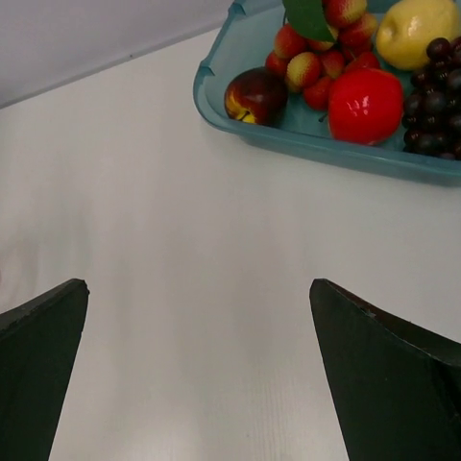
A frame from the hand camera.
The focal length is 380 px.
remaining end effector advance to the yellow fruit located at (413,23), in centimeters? About 32.8cm.
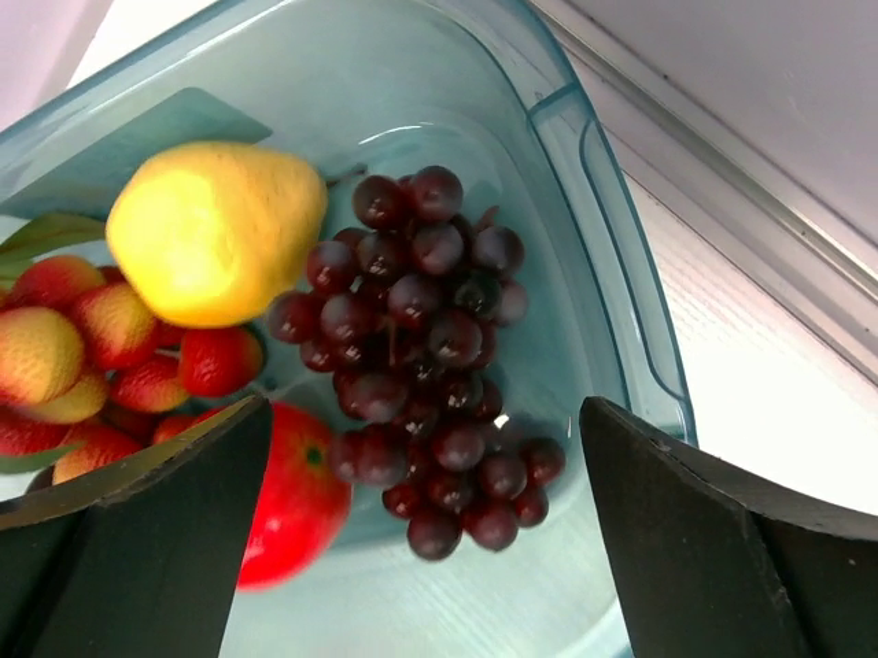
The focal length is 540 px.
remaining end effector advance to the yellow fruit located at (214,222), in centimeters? About 7.6cm.
